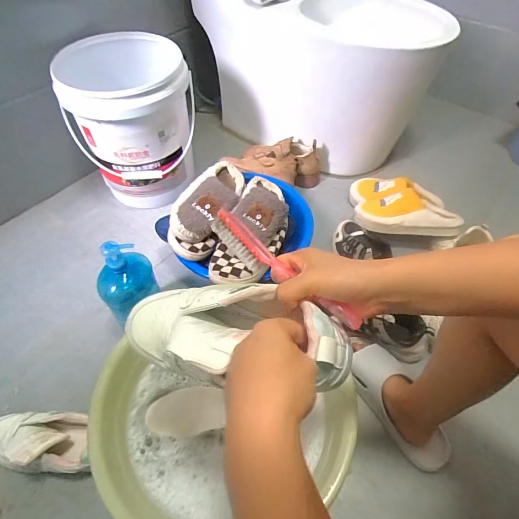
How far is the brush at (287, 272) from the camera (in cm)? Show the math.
Opposite edges: (217, 214), (357, 328)
Physical size across the view ≈ 18.6 cm
Size in the image = √((357 - 217)² + (328 - 214)²) = 181 px
Focal length ≈ 360 px
Depth = focal length · physical size / size in the image = 360 · 18.6 / 181 = 37.0 cm
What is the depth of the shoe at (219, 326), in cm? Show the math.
Opposite edges: (125, 326), (350, 341)
Physical size across the view ≈ 22.3 cm
Size in the image = √((350 - 125)² + (341 - 326)²) = 225 px
Depth = focal length · physical size / size in the image = 360 · 22.3 / 225 = 35.7 cm
